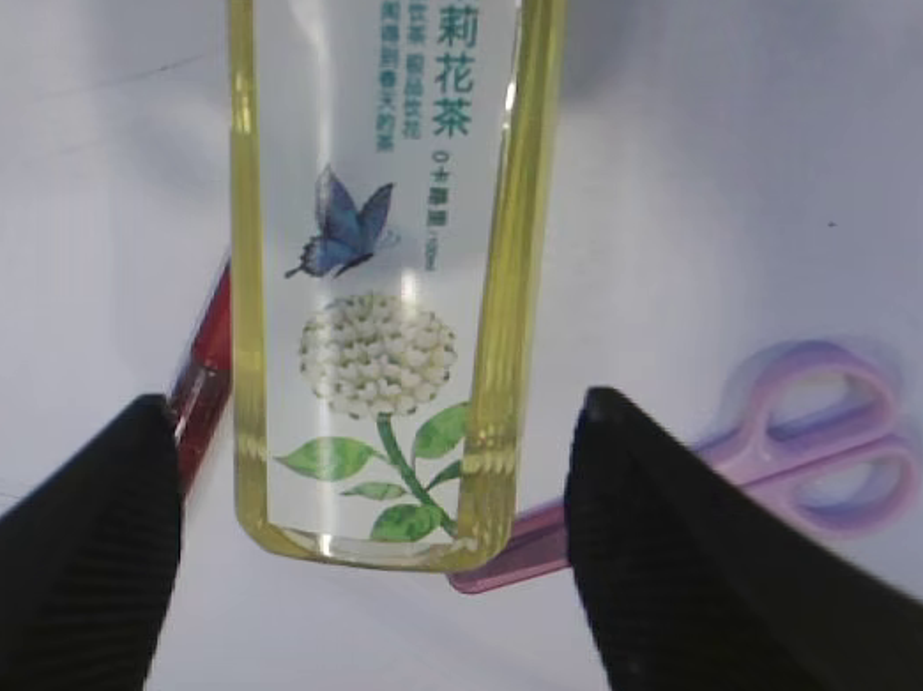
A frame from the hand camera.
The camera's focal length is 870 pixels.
A puck slides from the scissors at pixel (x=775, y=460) horizontally toward the right border of the image. Will it go over the image's central vertical line?
A: yes B: no
B
Is the scissors closer to the image's left edge than to its right edge?
A: no B: yes
A
